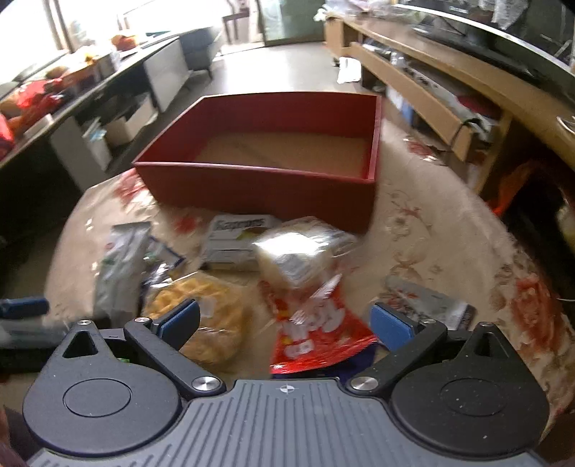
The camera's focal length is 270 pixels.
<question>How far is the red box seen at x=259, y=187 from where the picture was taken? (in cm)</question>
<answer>24.2 cm</answer>
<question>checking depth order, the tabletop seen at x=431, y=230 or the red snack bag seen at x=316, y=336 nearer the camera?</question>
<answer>the red snack bag</answer>
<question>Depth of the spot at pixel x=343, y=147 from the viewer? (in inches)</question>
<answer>13.3 in</answer>
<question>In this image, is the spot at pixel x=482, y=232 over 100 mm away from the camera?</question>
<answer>yep</answer>
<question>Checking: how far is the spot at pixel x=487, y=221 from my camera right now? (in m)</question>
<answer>0.239 m</answer>
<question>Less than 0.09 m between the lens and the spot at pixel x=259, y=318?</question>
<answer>nope</answer>
